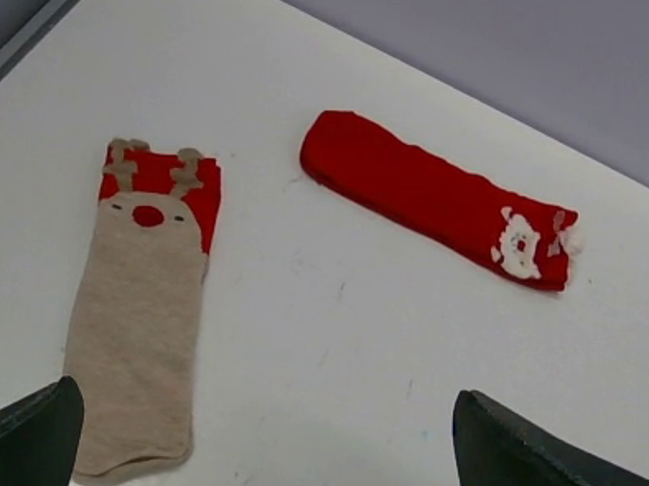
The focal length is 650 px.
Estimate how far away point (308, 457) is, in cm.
41.5
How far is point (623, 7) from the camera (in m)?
0.502
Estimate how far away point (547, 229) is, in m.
0.531
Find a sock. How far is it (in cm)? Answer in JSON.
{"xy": [513, 234], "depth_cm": 52.6}
